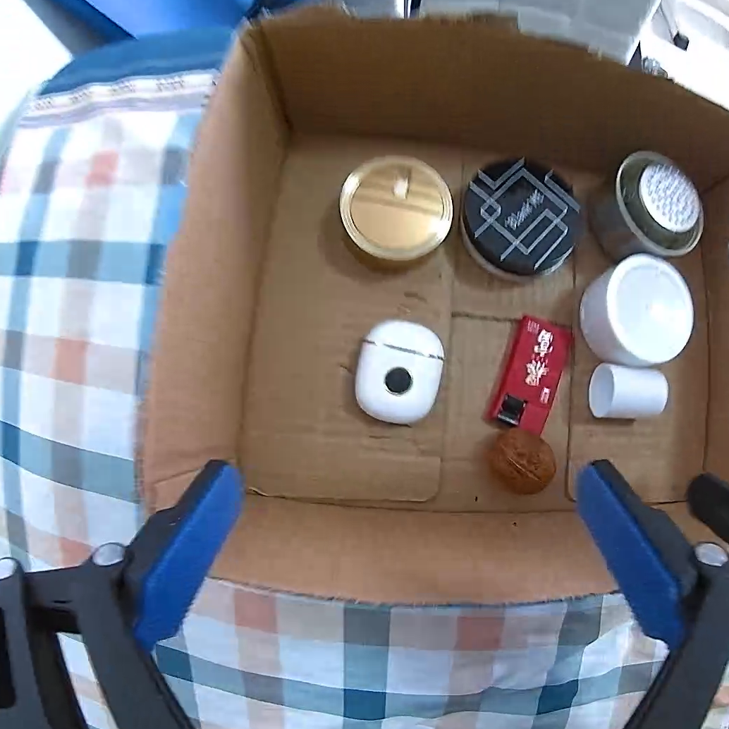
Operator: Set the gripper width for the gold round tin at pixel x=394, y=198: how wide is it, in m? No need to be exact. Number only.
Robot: 0.06
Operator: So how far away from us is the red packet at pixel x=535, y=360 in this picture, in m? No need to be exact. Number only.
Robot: 0.25
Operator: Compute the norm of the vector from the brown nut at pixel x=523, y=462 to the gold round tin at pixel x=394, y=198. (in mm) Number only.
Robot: 159
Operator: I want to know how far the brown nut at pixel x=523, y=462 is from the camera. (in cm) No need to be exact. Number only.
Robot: 22
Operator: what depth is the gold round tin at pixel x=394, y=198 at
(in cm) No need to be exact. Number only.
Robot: 23
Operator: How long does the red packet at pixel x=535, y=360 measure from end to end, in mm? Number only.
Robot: 65
